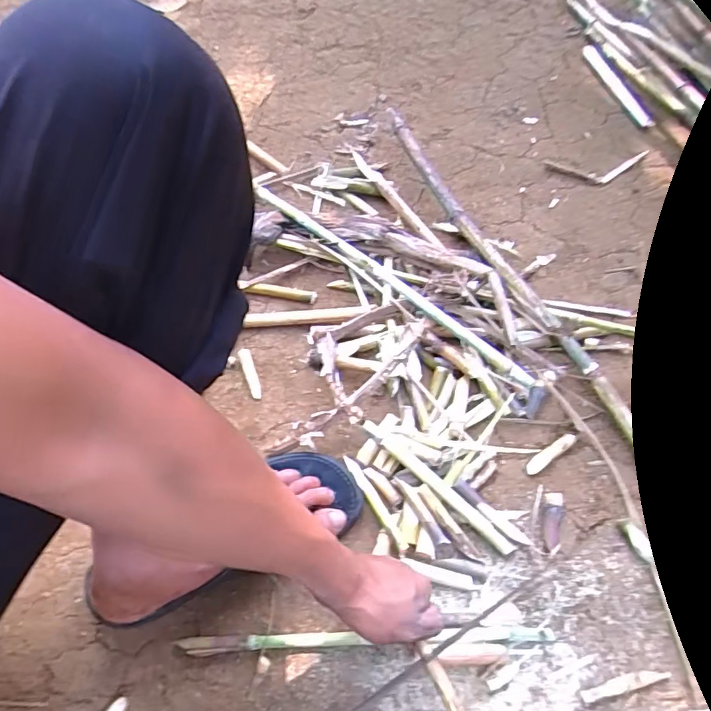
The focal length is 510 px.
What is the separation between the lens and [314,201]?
2.564 feet

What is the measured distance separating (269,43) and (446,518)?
92.9 cm

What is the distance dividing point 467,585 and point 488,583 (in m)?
0.02

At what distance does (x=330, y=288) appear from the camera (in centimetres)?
69.7

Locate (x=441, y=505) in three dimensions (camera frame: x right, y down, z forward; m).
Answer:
(0.091, 0.158, 0.531)

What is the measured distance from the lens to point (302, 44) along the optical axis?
964 mm

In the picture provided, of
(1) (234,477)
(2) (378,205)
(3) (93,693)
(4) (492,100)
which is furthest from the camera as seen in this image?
(4) (492,100)

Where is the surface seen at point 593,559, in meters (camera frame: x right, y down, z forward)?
(0.243, 0.209, 0.519)

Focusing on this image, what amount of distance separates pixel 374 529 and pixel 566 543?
0.652 ft

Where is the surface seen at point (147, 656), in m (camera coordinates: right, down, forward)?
(-0.203, 0.294, 0.483)

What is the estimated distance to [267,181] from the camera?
79.6 centimetres

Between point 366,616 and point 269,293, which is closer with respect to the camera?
point 366,616

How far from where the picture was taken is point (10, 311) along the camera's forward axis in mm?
180

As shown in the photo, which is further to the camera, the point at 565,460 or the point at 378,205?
the point at 378,205

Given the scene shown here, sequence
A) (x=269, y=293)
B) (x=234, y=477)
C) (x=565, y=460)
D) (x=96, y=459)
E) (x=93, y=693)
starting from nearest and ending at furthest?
(x=96, y=459), (x=234, y=477), (x=93, y=693), (x=565, y=460), (x=269, y=293)

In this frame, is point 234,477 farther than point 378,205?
No

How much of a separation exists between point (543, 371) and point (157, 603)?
476 millimetres

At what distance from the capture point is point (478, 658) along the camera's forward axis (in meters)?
0.47

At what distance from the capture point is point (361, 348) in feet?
2.09

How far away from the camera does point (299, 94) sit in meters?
0.90

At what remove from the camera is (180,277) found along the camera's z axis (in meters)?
0.29

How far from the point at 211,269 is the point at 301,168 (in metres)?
0.55

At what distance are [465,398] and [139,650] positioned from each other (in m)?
0.43
